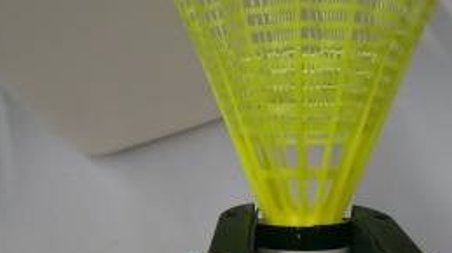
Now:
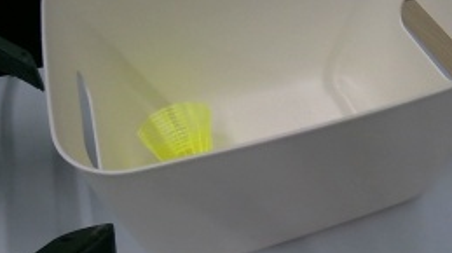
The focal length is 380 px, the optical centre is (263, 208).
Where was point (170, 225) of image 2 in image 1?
[52, 89]
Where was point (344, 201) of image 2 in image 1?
hidden
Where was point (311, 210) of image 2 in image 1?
hidden
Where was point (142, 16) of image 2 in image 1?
out of view
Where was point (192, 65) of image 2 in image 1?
out of view
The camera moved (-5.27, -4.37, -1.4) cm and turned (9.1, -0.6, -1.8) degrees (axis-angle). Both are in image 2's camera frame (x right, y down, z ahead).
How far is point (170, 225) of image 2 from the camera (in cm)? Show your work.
Same point in image 1: (52, 89)
Lens distortion: small
With the camera's turn undone = (52, 89) rotated by (-9.1, 0.6, 1.8) degrees = (68, 147)
Parallax in x = 68 − 170 = -102 px
Pixels from centre = 68 − 263 = -195 px
Depth = (focal length × move right − pixels from centre × move ahead) ÷ parallax = (380 × (-5.27) − (-195) × (-1.4)) ÷ (-102) = (-2002.6 − 273) ÷ (-102) = -2275.6 ÷ (-102) = 22.3 cm
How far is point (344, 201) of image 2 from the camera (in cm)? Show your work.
Same point in image 1: hidden, so can't triangulate
Depth by eye ≈ 26.7 cm
